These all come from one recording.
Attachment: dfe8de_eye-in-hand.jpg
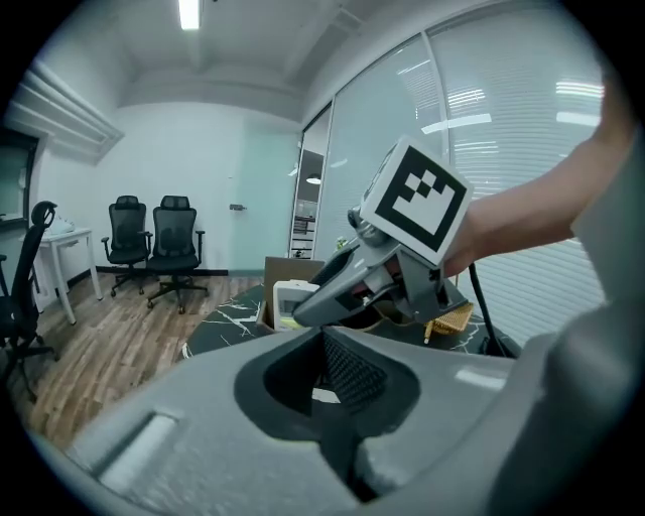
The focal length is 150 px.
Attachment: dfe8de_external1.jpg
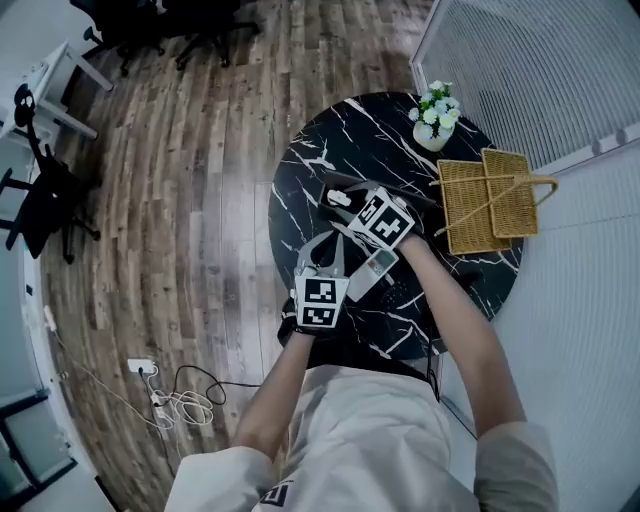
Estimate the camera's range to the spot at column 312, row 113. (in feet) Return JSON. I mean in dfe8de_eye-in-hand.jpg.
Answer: {"estimate_ft": 5.5}
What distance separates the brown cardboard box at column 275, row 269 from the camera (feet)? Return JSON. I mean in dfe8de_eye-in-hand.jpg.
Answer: {"estimate_ft": 0.6}
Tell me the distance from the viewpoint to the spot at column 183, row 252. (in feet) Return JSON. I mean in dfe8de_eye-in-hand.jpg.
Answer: {"estimate_ft": 4.5}
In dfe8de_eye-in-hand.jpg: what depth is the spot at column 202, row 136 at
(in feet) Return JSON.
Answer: {"estimate_ft": 4.5}
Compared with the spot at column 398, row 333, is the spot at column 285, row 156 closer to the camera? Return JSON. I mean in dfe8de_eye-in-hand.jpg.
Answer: {"estimate": false}
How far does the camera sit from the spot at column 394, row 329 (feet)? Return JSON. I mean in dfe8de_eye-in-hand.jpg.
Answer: {"estimate_ft": 0.6}
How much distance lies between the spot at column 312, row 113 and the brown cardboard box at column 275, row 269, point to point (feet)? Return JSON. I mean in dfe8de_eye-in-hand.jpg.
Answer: {"estimate_ft": 8.2}
